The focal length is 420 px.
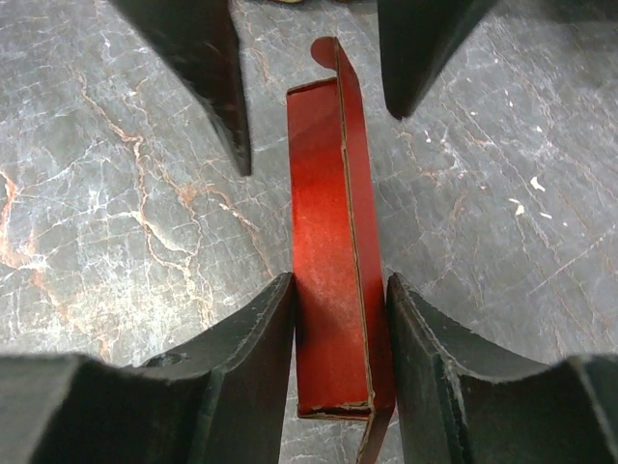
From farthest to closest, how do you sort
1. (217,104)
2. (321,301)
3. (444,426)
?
1. (321,301)
2. (217,104)
3. (444,426)

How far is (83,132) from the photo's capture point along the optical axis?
9.73 inches

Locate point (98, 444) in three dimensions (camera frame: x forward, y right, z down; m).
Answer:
(0.038, -0.019, 0.019)

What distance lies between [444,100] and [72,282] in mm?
247

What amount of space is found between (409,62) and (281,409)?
130mm

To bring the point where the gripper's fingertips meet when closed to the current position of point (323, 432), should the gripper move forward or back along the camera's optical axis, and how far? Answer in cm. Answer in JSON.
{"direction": "forward", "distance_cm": 4.4}

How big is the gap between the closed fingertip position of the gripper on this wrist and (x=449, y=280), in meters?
0.10

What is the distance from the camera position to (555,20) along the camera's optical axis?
325mm

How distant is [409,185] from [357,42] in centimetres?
11.8

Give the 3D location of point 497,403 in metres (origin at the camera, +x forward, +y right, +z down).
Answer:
(0.045, 0.021, 0.019)

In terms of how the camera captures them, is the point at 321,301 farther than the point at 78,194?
No

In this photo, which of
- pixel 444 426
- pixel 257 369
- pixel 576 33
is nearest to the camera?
pixel 444 426

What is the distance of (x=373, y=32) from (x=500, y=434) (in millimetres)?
304

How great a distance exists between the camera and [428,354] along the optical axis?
7.7 centimetres

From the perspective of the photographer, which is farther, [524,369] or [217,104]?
[217,104]

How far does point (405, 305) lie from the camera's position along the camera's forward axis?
11.0cm

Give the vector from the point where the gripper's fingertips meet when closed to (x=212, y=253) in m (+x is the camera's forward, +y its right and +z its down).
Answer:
(0.075, -0.061, -0.006)

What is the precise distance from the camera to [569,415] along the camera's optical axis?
3.3 cm

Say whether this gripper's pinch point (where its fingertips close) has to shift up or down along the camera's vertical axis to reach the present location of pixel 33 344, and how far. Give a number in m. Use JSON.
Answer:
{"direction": "down", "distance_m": 0.034}

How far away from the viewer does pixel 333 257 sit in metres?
0.14

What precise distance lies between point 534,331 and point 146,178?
0.23 m

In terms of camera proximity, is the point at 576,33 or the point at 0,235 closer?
the point at 0,235

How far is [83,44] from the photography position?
10.73 inches

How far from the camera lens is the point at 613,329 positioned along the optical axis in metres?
0.22

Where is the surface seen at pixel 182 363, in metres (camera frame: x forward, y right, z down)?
(0.073, -0.021, 0.022)

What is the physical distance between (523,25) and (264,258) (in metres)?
0.28

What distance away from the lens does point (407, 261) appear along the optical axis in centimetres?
23.0
